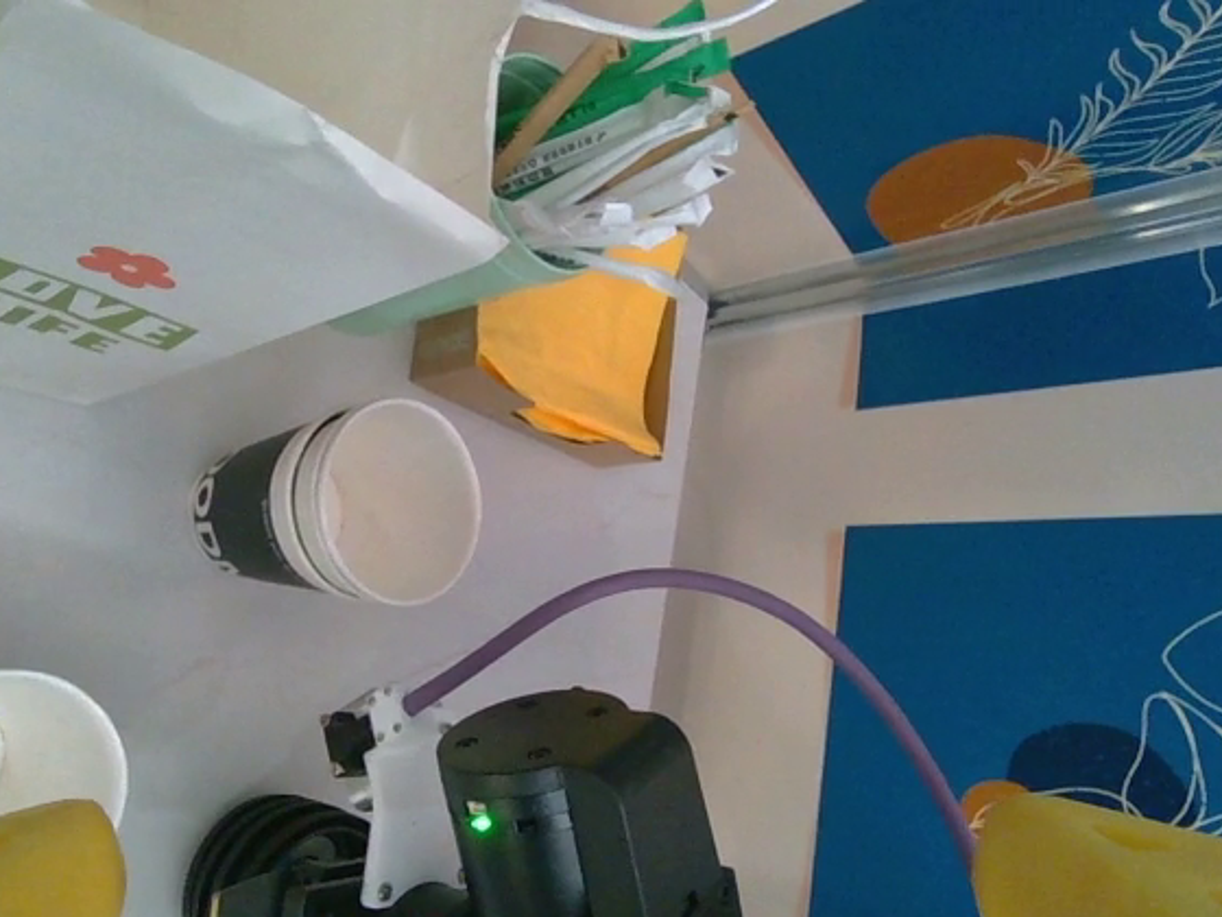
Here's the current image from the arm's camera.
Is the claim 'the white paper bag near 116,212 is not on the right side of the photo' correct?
yes
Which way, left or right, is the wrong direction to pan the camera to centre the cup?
right
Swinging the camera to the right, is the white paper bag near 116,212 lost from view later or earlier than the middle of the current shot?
earlier
